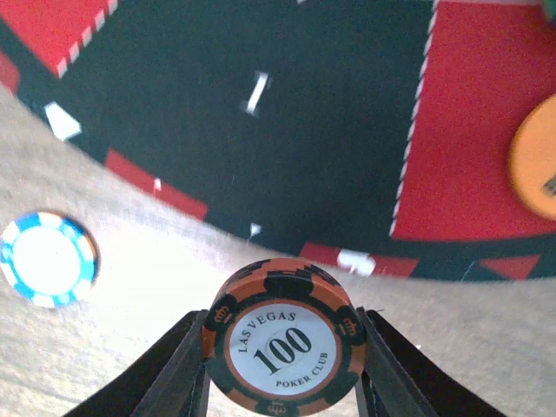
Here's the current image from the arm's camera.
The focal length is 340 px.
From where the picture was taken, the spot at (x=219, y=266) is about 0.142 meters away.
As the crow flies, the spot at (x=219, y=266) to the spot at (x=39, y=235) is 0.075 meters.
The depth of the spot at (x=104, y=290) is 0.146 meters.
